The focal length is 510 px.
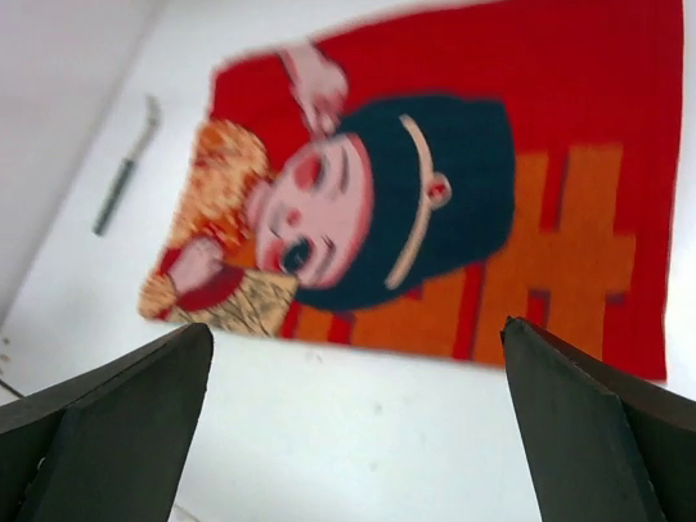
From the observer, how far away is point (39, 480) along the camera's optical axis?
0.08 meters

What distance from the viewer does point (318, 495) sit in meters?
0.43

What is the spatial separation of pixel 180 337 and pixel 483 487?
31.5 cm

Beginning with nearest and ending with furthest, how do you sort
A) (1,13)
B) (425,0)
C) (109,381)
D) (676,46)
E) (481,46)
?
1. (109,381)
2. (676,46)
3. (481,46)
4. (425,0)
5. (1,13)

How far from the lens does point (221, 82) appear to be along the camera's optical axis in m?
0.70

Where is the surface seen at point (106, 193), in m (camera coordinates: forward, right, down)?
(0.756, -0.351, -0.098)

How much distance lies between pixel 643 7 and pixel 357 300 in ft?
1.20

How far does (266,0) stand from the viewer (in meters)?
0.73

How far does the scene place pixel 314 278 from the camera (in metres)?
0.51

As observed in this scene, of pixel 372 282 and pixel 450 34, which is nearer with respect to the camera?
pixel 372 282

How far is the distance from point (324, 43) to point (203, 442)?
1.568 ft

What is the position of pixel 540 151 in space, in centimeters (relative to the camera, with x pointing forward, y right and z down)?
(43.2, 16.7, -9.5)

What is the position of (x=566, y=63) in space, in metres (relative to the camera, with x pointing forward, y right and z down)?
(0.450, 0.199, -0.179)

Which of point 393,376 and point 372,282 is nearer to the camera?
point 393,376

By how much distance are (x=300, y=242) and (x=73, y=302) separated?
1.214 ft

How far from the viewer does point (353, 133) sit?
1.799ft

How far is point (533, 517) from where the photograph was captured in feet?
1.13

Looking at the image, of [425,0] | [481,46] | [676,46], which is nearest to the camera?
[676,46]

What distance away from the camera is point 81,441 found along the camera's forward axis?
0.09 metres

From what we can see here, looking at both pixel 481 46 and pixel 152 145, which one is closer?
pixel 481 46

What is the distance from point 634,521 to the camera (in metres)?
0.07

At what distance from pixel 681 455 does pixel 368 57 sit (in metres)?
0.58

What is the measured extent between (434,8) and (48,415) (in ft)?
1.91
